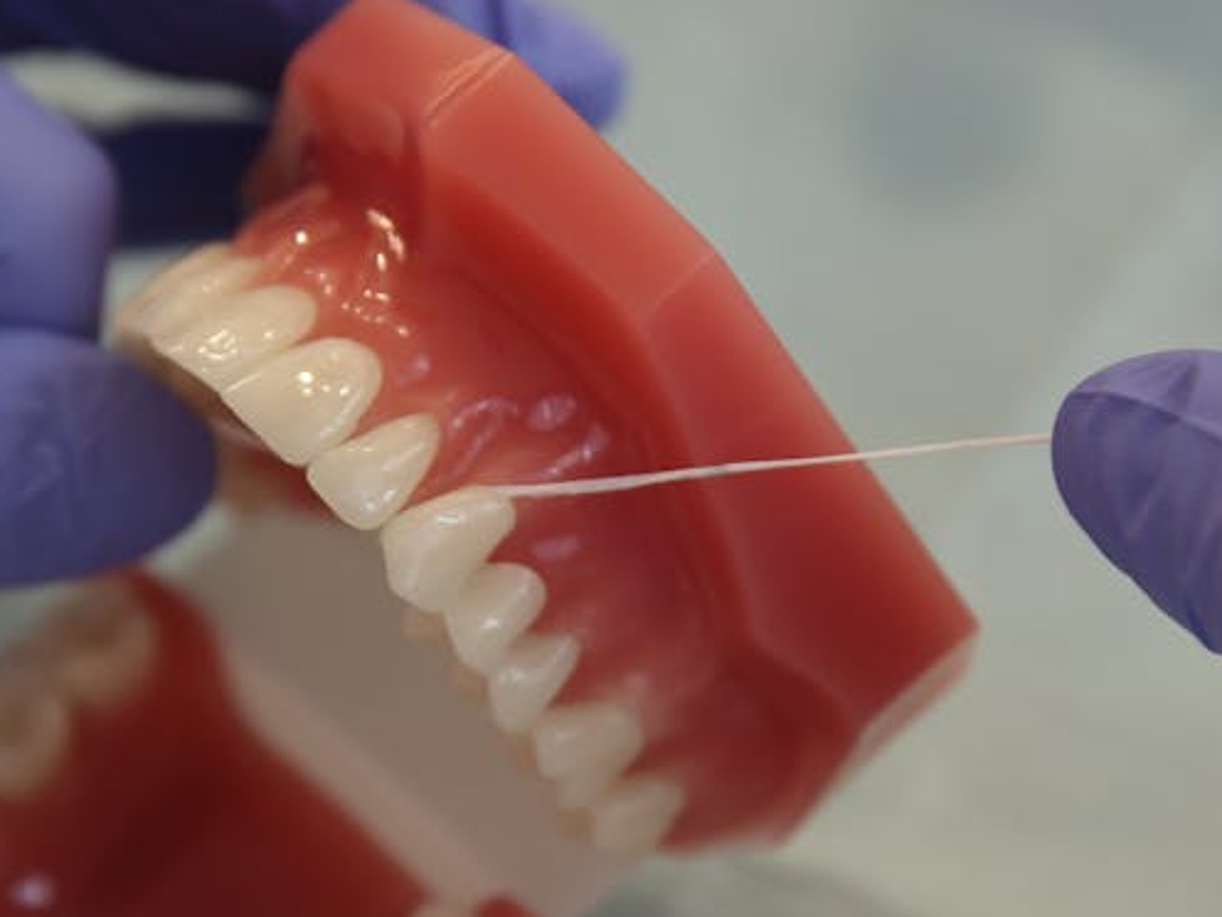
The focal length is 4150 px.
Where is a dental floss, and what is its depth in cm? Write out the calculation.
Pixel: (757, 464)
Opposite edges: (479, 489), (1045, 435)
Size in pixels = √((1045 − 479)² + (489 − 435)²) = 569 px
True size ≈ 4.2 cm
Depth = focal length × true size ÷ size in pixels = 4150 × 4.2 ÷ 569 = 30.6 cm
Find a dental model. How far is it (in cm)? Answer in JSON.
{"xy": [301, 794], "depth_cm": 35.7}
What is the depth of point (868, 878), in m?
0.37
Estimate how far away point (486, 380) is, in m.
0.31
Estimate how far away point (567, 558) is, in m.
0.32
